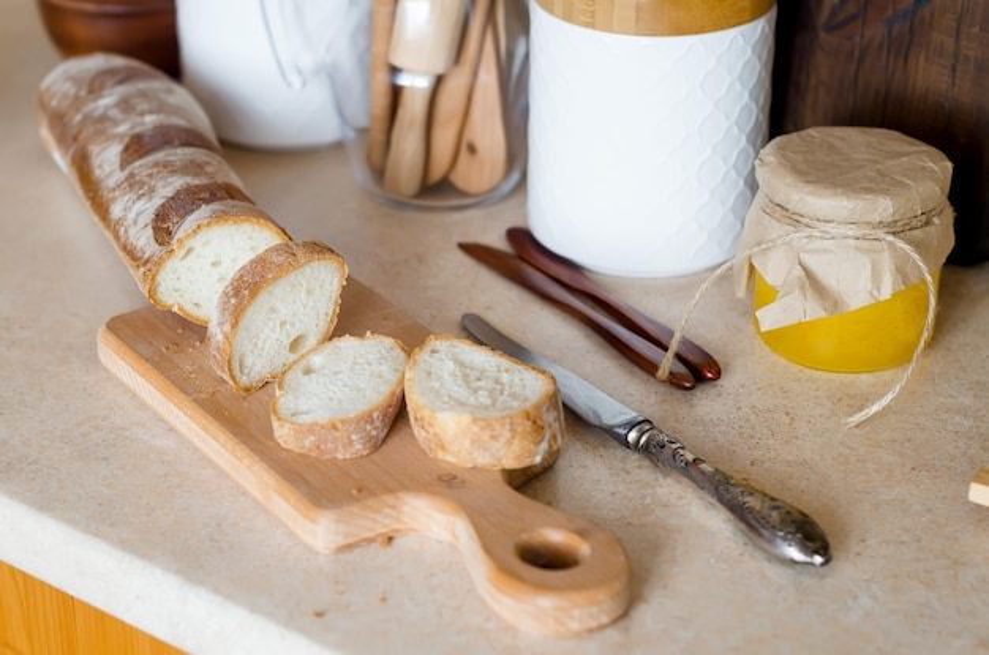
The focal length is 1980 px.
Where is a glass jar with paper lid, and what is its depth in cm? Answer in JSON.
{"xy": [846, 247], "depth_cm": 82.1}
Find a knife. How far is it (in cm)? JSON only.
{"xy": [676, 456], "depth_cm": 78.3}
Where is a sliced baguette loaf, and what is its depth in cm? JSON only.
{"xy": [152, 177], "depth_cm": 90.9}
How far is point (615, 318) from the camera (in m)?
0.905
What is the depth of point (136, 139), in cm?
93.8
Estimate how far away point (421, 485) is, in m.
0.761
